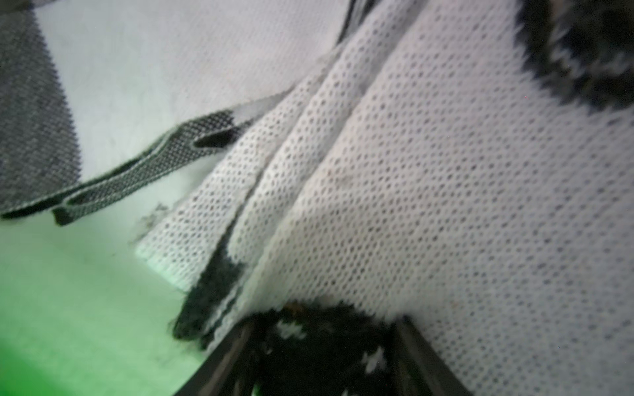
the folded black-and-white knitted scarf seen at (445, 171) forward offset from the fingertips along the approach axis:
0.8cm
the folded black-and-white knitted scarf seen at (445, 171) lateral offset relative to the gripper:
right 4.2cm
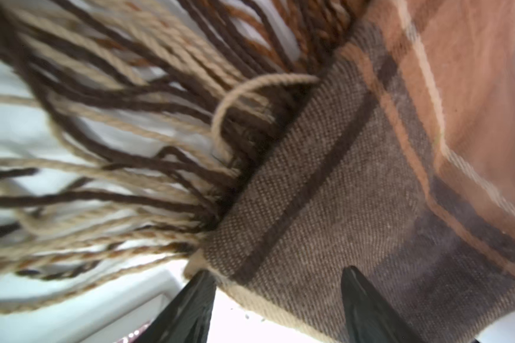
the twisted yarn fringe seen at (122, 117) forward offset from the fingertips along the approach axis:
2.1cm
the twisted yarn fringe seen at (122, 117) lateral offset relative to the gripper:
left 6.7cm
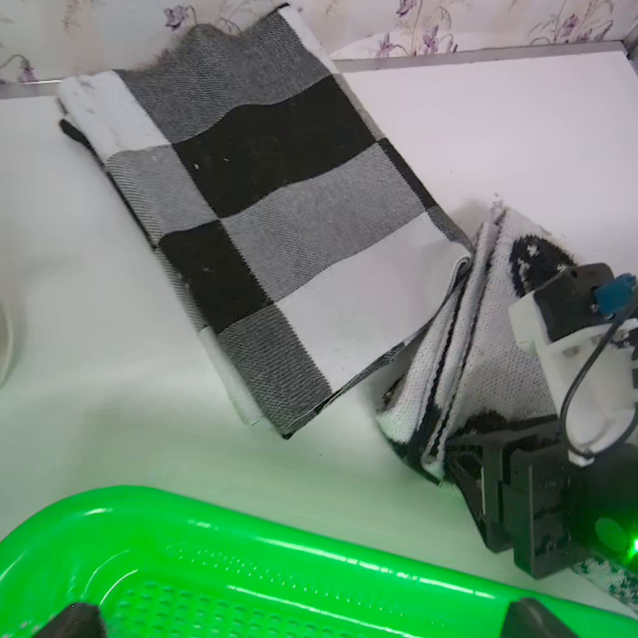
the folded black-and-white knitted scarf seen at (467, 336) forward offset from the fingertips along the approach axis:
25.4cm
the folded black-and-white knitted scarf seen at (467, 336) lateral offset relative to the gripper:
right 12.3cm
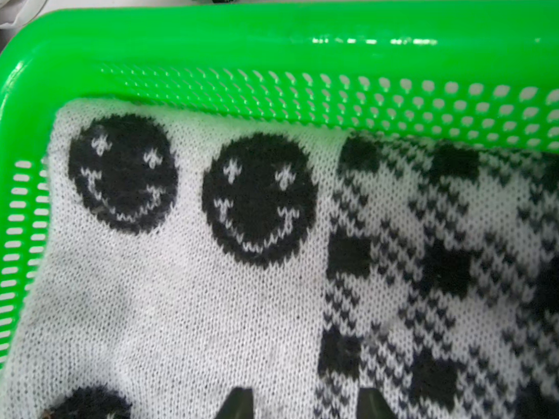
the basket seen at (335, 28) forward offset from the fingertips along the approach axis:
6.8cm
the basket seen at (335, 28) lateral offset relative to the gripper:
right 1.3cm
